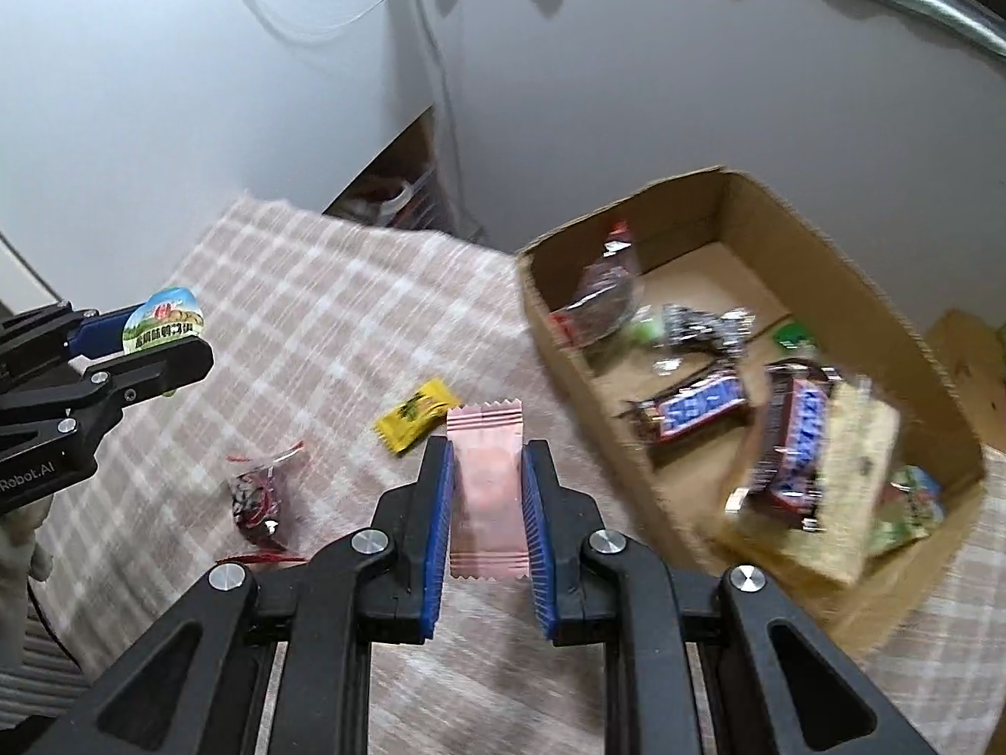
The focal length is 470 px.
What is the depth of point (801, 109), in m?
0.436
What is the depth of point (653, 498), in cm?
16.7
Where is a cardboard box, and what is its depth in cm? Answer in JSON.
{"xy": [719, 244], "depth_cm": 29.5}
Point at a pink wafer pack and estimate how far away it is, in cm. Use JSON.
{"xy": [488, 547], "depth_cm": 11.5}
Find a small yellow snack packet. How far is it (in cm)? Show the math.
Location: (413, 417)
Edge pixels: (384, 441), (447, 388)
Apparent span = √((447 − 384)² + (441 − 388)²) = 82 px
Actual span ≈ 4.8 cm
Distance = focal length × actual span ÷ apparent span = 470 × 4.8 ÷ 82 = 27.5 cm
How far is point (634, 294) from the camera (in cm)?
24.5
